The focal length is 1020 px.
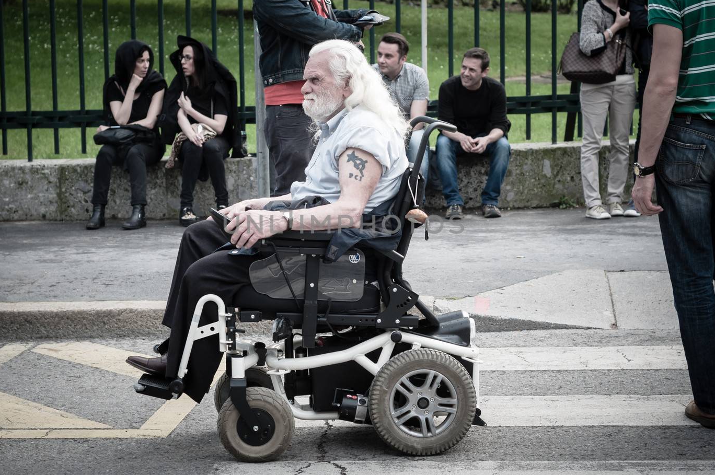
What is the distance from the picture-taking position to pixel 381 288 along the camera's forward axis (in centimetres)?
398

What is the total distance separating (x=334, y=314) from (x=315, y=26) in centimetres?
256

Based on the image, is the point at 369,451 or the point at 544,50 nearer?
the point at 369,451

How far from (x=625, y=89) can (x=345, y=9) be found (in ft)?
10.0

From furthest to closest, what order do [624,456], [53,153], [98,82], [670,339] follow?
[98,82], [53,153], [670,339], [624,456]

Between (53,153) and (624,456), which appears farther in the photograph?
(53,153)

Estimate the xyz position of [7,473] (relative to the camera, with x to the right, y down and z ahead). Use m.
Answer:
(-1.32, 0.89, 3.81)

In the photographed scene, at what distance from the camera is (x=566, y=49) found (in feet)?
28.9

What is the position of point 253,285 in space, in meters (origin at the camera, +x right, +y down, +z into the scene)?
(-0.40, 0.19, 3.92)

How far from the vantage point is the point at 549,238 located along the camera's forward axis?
26.1ft

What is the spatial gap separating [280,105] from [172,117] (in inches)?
119

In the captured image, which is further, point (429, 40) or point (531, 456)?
point (429, 40)

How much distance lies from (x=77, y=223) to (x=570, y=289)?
4638 millimetres

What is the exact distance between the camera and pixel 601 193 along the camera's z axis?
9304mm

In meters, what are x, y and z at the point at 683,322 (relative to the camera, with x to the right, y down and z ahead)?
(1.34, 0.35, 4.22)

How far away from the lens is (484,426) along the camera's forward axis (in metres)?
4.28

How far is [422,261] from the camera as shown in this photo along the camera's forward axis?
7.29 m

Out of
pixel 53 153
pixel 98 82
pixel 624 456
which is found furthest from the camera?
pixel 98 82

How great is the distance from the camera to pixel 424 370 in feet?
12.9

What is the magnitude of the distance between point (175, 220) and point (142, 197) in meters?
0.46

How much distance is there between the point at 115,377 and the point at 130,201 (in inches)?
162

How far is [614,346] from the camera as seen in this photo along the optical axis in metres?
5.58

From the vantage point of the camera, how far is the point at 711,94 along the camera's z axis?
406 cm
